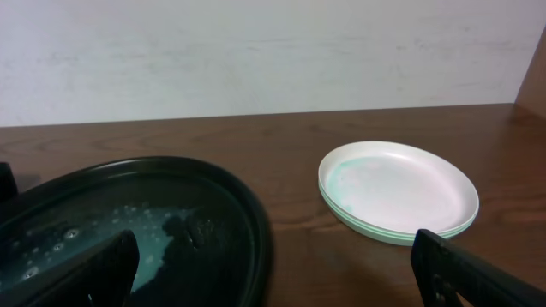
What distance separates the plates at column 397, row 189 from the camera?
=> 0.366 m
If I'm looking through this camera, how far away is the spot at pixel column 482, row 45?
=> 0.556 m
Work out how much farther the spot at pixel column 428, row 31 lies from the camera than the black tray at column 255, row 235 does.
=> 0.231 m
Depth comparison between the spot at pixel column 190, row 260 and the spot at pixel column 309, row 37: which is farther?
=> The spot at pixel column 309, row 37
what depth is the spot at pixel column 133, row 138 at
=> 0.540 m
